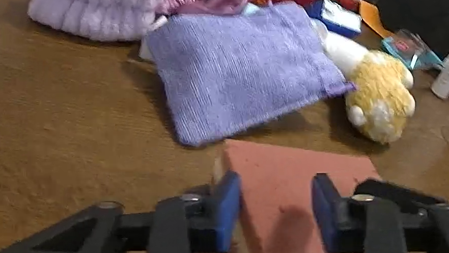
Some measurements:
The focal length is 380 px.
Want the yellow plush toy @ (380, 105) farther from the image centre? Push it from which side, right or left?
left
Turned upside down by a half turn, would the image show the yellow plush toy in its left half?
yes
